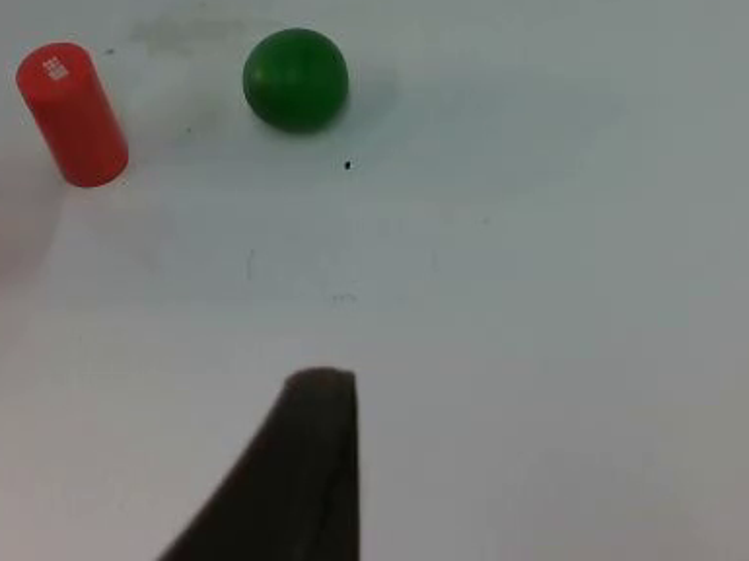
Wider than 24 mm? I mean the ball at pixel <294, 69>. Yes.
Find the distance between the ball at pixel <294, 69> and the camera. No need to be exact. Approx. 48 cm.
